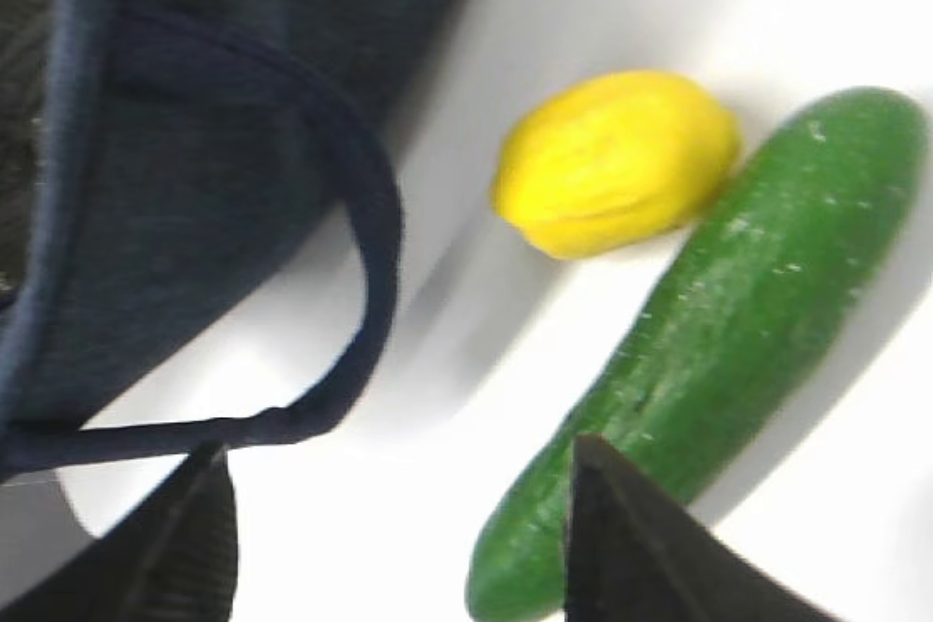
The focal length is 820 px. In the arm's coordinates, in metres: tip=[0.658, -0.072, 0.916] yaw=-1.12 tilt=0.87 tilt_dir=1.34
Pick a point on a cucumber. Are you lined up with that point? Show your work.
Cucumber: pixel (752, 302)
Going straight down, the gripper lands at: (679, 447)
Offset right in the image ≈ 0.020 m
Offset up in the image ≈ 0.034 m
Image right, in the arm's axes = (cos(yaw), sin(yaw)) = (cos(-1.12), sin(-1.12)) = (0.436, -0.900)
Image up, in the arm's axes = (-sin(yaw), cos(yaw)) = (0.900, 0.436)
Move = offset right · image right + offset up · image up = 0.020 · (0.436, -0.900) + 0.034 · (0.900, 0.436) = (0.039, -0.003) m
Goal = tip + move = (0.658, -0.072) + (0.039, -0.003) = (0.697, -0.075) m
Distance to move = √(0.039² + (-0.003)²) = 0.039 m
Lined up (within 0.02 m)? 0.039 ≥ 0.02, so no
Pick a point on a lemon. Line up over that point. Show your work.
Lemon: pixel (615, 163)
Going straight down, the gripper lands at: (679, 447)
Offset right in the image ≈ -0.011 m
Offset up in the image ≈ 0.071 m
Image right, in the arm's axes = (cos(yaw), sin(yaw)) = (cos(-1.12), sin(-1.12)) = (0.436, -0.900)
Image up, in the arm's axes = (-sin(yaw), cos(yaw)) = (0.900, 0.436)
Move = offset right · image right + offset up · image up = -0.011 · (0.436, -0.900) + 0.071 · (0.900, 0.436) = (0.059, 0.041) m
Goal = tip + move = (0.658, -0.072) + (0.059, 0.041) = (0.717, -0.031) m
Distance to move = √(0.059² + 0.041²) = 0.072 m
Lined up before moving (within 0.02 m)? 0.072 ≥ 0.02, so no
